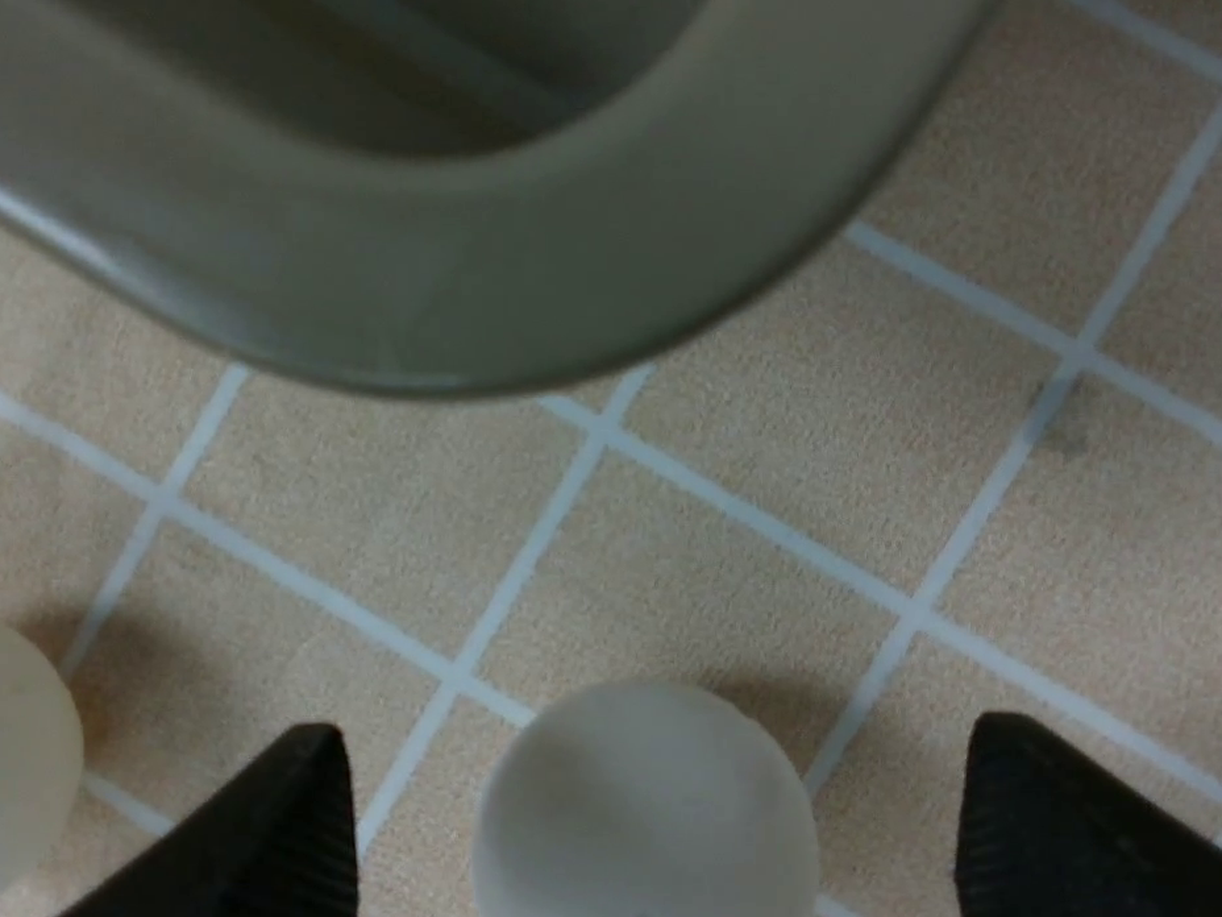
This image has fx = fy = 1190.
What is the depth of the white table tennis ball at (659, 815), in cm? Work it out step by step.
Actual size: about 3.7 cm
Opposite edges: (479, 815), (811, 815)
Size in the image = 811 - 479 = 332 px
Distance = focal length * actual size / size in the image = 1190 * 3.7 / 332 = 13.3 cm
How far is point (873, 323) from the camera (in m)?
0.156
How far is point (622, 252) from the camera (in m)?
0.069
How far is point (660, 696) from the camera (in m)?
0.136
